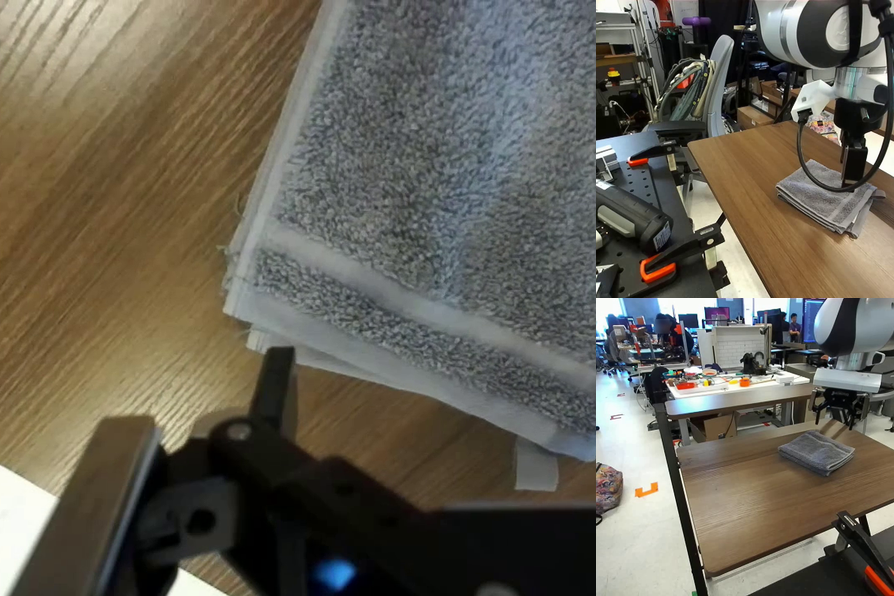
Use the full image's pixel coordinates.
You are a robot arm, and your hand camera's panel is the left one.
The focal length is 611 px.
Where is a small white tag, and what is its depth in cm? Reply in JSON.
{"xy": [535, 466], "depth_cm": 26.7}
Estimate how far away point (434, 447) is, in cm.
27.8
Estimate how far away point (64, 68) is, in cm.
21.1
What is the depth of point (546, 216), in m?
0.21
